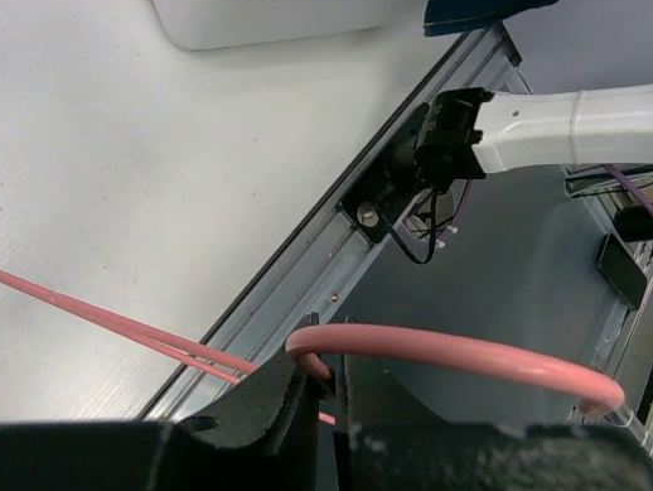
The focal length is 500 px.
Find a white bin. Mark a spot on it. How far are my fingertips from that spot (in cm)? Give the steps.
Where the fingertips would meet: pixel (332, 326), depth ~ 14.9 cm
White bin: pixel (213, 5), depth ~ 37.5 cm
Forward = object depth - fingertip depth = 37.5 - 14.9 = 22.6 cm
Right of the fingertips ~ -9.9 cm
Down from the fingertips ~ -21.8 cm
Distance = sqrt(forward**2 + right**2 + down**2) = sqrt(22.6**2 + (-9.9)**2 + (-21.8)**2) = 32.9 cm
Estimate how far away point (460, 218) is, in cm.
66.8
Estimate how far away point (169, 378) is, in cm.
45.3
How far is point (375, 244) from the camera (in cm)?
58.1
